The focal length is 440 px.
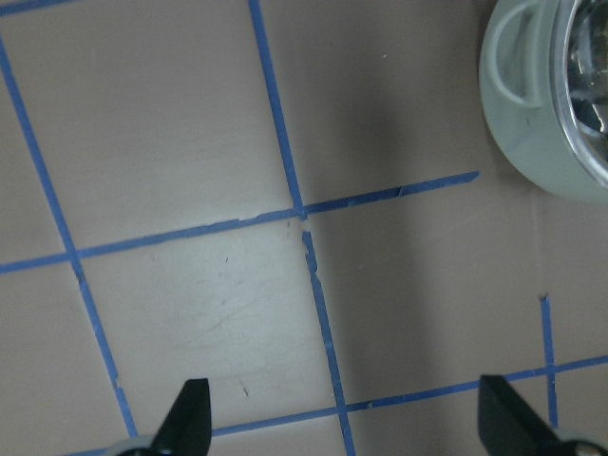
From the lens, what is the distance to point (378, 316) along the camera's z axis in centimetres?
47.8

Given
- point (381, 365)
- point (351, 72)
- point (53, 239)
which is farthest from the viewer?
point (381, 365)

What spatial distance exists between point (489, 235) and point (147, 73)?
376mm

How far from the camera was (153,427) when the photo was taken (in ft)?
1.656

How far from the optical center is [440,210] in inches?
17.77

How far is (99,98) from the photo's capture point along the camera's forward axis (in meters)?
0.417

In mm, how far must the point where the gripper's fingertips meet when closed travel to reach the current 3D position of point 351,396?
368

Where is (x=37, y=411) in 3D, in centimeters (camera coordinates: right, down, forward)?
(-30.7, 21.0, 49.6)

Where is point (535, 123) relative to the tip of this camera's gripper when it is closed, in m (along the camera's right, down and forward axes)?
(0.156, -0.135, 0.163)

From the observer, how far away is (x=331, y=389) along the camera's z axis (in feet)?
1.635

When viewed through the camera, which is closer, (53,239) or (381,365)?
(53,239)

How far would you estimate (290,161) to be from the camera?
1.431ft

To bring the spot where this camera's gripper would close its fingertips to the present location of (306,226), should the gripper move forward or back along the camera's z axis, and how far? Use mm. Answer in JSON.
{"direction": "forward", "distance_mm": 292}

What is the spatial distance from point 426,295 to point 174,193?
285 mm

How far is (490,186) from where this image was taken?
0.447 meters

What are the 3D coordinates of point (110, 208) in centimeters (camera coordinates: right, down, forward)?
(-19.9, -1.9, 44.3)

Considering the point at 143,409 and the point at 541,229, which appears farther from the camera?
the point at 143,409

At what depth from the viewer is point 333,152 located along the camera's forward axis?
1.427 feet

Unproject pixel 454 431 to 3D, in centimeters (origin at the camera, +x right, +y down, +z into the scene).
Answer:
(17.2, 24.0, 51.5)

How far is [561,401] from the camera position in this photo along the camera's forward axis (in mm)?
508

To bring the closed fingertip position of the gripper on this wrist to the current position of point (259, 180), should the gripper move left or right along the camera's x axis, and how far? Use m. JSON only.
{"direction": "left", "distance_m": 0.060}

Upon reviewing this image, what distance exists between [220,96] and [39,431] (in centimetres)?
43.3

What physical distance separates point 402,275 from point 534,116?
20.9 centimetres

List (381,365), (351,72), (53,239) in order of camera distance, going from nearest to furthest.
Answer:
(351,72) < (53,239) < (381,365)

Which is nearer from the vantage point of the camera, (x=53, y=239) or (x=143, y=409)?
(x=53, y=239)

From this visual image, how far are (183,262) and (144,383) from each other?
0.495ft

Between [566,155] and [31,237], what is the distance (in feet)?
1.605
